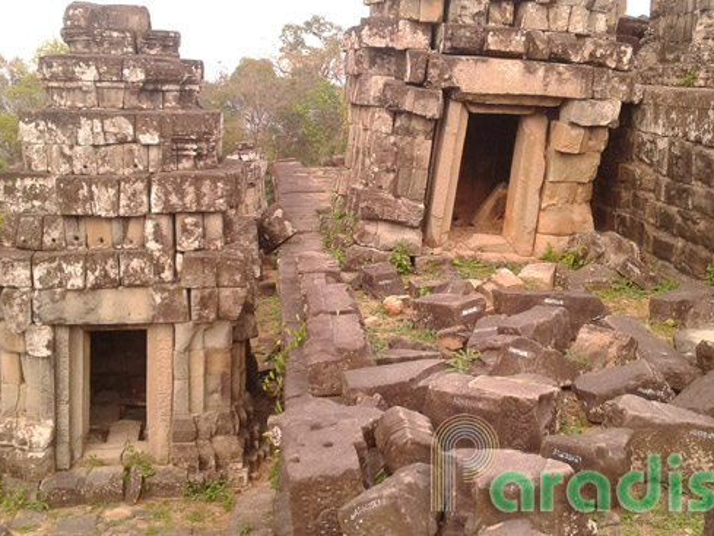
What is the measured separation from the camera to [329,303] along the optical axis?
7379 mm

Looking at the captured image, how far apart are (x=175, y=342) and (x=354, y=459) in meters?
5.42

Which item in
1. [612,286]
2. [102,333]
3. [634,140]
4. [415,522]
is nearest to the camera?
[415,522]

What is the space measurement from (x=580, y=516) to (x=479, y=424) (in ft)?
2.76

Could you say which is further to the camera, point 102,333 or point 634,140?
point 102,333

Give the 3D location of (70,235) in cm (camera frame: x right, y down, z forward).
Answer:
(-301, -34, 904)

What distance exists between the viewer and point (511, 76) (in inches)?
361

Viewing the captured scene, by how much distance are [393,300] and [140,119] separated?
3.47 meters

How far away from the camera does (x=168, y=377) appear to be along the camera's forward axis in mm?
9419

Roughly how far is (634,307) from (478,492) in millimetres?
4565

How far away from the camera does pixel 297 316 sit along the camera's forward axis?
8494 mm

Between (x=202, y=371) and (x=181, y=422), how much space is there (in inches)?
23.4

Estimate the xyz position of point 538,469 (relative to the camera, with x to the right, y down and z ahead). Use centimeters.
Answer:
(83, 92, 384)

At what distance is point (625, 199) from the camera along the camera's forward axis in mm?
9961

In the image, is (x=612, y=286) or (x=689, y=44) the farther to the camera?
(x=689, y=44)

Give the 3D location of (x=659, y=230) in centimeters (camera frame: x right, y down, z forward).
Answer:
(324, -41, 900)

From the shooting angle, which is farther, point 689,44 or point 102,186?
point 689,44

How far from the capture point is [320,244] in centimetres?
1152

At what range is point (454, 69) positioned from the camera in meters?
9.06

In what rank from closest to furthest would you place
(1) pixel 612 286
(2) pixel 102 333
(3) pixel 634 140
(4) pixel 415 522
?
(4) pixel 415 522
(1) pixel 612 286
(3) pixel 634 140
(2) pixel 102 333

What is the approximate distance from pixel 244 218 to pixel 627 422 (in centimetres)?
884

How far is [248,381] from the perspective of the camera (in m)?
11.2

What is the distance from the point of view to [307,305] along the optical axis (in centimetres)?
763
